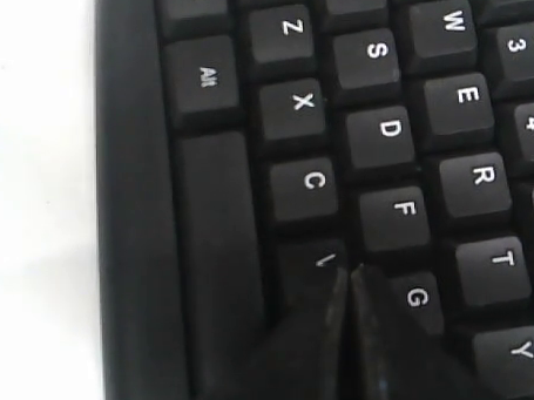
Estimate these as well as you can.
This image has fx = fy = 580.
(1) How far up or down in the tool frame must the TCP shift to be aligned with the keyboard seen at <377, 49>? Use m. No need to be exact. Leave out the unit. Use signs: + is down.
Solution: -0.05
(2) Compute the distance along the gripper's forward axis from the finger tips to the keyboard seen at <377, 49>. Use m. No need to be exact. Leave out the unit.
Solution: 0.04
